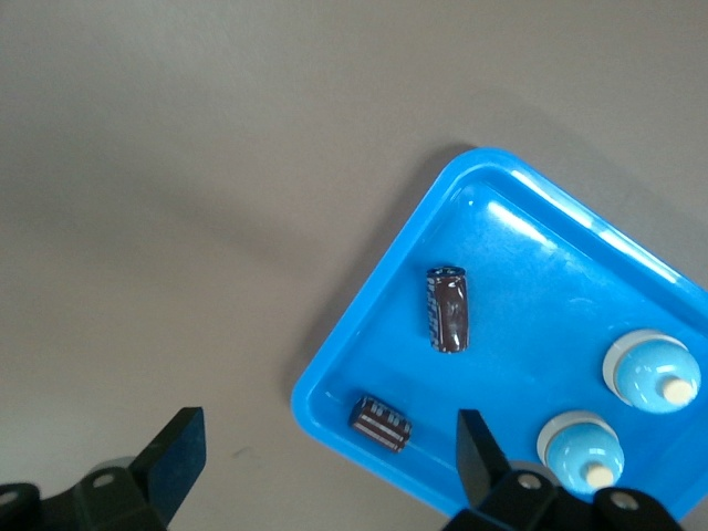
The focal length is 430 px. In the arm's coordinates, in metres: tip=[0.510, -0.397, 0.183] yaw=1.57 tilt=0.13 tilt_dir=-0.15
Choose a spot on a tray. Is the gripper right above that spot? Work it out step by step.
Tray: at (561, 284)
Spot straight below the gripper: (347, 308)
Error right in the image ≈ 0.169 m
Error up in the image ≈ 0.009 m
Image right, in the arm's axes = (cos(yaw), sin(yaw)) = (cos(1.57), sin(1.57)) = (0.001, 1.000)
Image up, in the arm's axes = (-sin(yaw), cos(yaw)) = (-1.000, 0.001)
Move = error right * image right + error up * image up = 0.169 * (0.001, 1.000) + 0.009 * (-1.000, 0.001) = (-0.009, 0.169) m
Goal = tip + move = (0.510, -0.397) + (-0.009, 0.169) = (0.501, -0.228) m
Distance to move = sqrt((-0.009)^2 + 0.169^2) = 0.169 m
Lined up (within 0.02 m)? 0.169 >= 0.02, so no
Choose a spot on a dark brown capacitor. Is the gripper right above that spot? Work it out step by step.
Dark brown capacitor: at (448, 315)
Spot straight below the gripper: (347, 308)
Error right in the image ≈ 0.075 m
Error up in the image ≈ -0.006 m
Image right, in the arm's axes = (cos(yaw), sin(yaw)) = (cos(1.57), sin(1.57)) = (0.001, 1.000)
Image up, in the arm's axes = (-sin(yaw), cos(yaw)) = (-1.000, 0.001)
Move = error right * image right + error up * image up = 0.075 * (0.001, 1.000) + (-0.006) * (-1.000, 0.001) = (0.006, 0.075) m
Goal = tip + move = (0.510, -0.397) + (0.006, 0.075) = (0.516, -0.322) m
Distance to move = sqrt(0.006^2 + 0.075^2) = 0.075 m
Lined up (within 0.02 m)? 0.075 >= 0.02, so no
